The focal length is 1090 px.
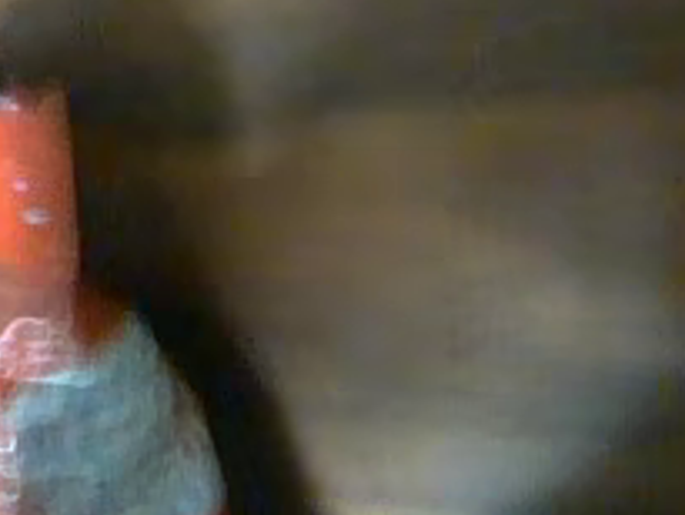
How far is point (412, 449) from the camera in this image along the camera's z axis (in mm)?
80

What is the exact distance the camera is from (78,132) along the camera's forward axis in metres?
0.08

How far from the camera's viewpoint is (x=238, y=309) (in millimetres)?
82

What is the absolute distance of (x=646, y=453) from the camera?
0.224ft

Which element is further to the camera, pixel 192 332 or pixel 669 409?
pixel 192 332

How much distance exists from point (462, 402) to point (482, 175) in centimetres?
1.8

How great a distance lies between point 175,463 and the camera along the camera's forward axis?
8.5 centimetres

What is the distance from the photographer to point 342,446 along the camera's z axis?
0.275 ft

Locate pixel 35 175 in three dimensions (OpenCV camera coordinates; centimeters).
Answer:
(-2.3, -0.6, 7.9)

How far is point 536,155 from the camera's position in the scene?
62 mm

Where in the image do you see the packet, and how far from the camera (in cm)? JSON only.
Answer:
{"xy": [25, 419], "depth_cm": 8.2}

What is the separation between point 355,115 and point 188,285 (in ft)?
0.08

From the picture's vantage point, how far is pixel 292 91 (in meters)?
0.07

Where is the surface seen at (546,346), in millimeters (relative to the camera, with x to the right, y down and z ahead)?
(12, 5, 68)
